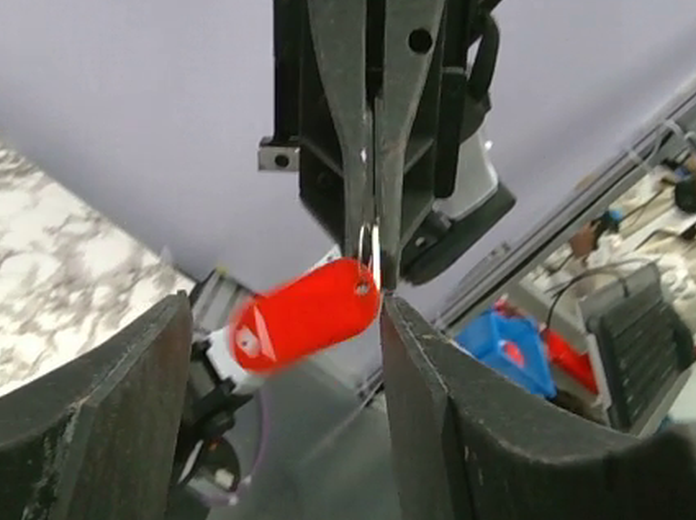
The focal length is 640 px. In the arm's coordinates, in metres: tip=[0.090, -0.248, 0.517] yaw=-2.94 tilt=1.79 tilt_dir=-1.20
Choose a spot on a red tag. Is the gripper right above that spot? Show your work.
Red tag: at (331, 304)
Spot straight below the gripper: below the picture
Gap right in the picture ~ 0.019 m
Gap up in the picture ~ 0.022 m
Picture right, in the arm's axes = (cos(yaw), sin(yaw)) = (cos(-2.94), sin(-2.94)) = (-0.980, -0.200)
Picture up, in the arm's axes = (-sin(yaw), cos(yaw)) = (0.200, -0.980)
Move = gap right * picture right + gap up * picture up = 0.019 * (-0.980, -0.200) + 0.022 * (0.200, -0.980) = (-0.014, -0.025) m
Goal = tip + move = (0.090, -0.248) + (-0.014, -0.025) = (0.076, -0.273) m
Length of the move = sqrt((-0.014)**2 + (-0.025)**2) = 0.029 m
Lined up (within 0.02 m)? 0.029 >= 0.02, so no
